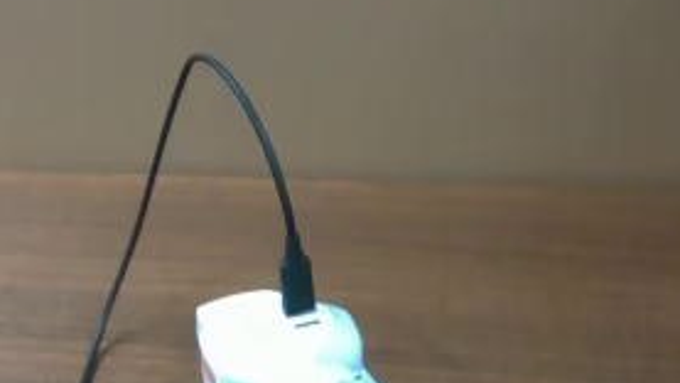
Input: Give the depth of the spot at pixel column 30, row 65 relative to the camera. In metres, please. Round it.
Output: Roughly 0.61 m
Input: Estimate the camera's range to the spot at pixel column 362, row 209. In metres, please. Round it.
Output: Roughly 0.59 m
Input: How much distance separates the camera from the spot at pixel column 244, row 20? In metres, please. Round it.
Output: Roughly 0.60 m
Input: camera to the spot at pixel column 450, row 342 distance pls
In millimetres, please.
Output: Roughly 443 mm
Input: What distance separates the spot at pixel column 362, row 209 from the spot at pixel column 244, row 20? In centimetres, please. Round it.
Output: Roughly 17 cm
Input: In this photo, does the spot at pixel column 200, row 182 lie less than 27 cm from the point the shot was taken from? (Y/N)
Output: N
